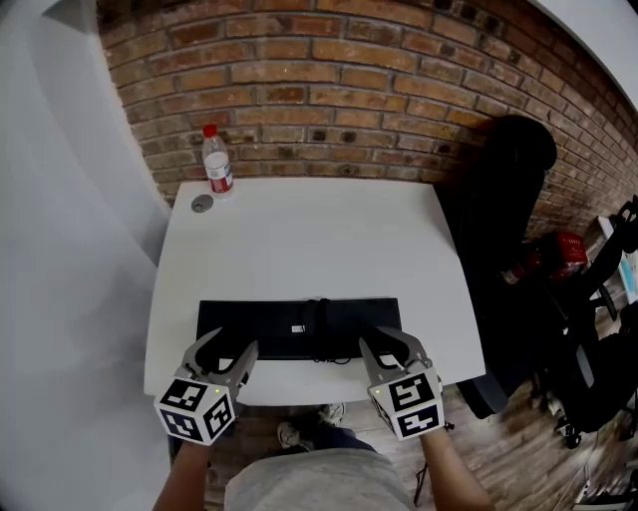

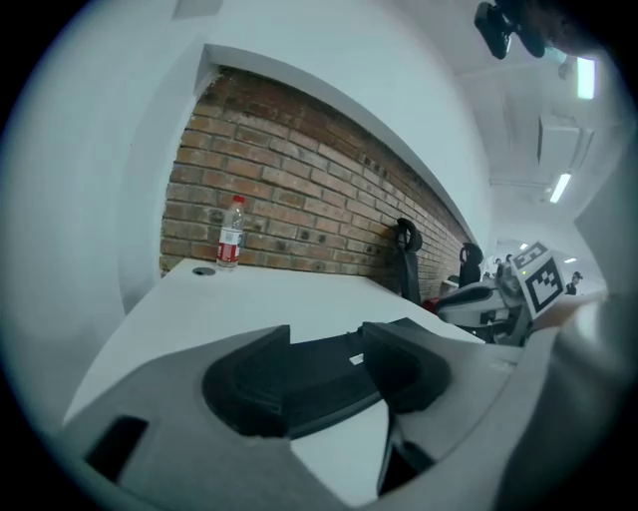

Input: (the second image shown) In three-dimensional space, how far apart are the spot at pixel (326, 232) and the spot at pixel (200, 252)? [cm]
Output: 47 cm.
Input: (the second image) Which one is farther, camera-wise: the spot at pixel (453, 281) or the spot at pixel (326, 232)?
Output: The spot at pixel (453, 281).
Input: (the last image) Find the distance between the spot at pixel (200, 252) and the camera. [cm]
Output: 42 cm.
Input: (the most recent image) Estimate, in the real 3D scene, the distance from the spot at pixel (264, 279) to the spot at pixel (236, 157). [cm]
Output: 41 cm.
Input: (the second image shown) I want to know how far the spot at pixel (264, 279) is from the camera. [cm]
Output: 44 cm.
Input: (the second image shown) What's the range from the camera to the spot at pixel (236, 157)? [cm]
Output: 40 cm.
